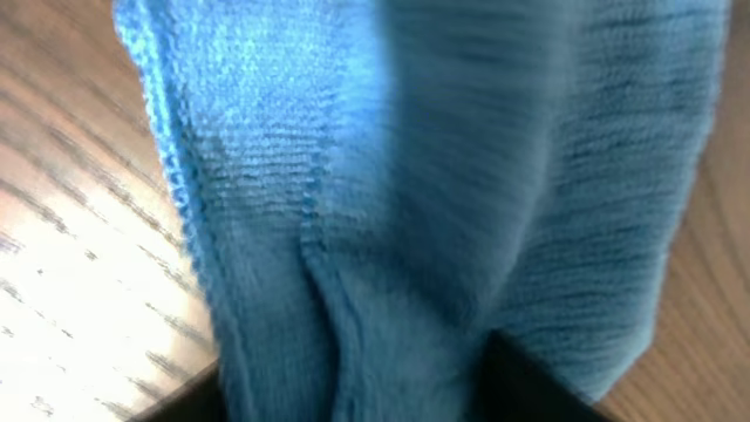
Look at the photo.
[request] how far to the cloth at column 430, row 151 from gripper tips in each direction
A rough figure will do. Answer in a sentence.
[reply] The fingertips need to go 2 cm right, 4 cm up and 4 cm forward.
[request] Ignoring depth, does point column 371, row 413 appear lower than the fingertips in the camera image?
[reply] Yes.
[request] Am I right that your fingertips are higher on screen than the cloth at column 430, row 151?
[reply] No.
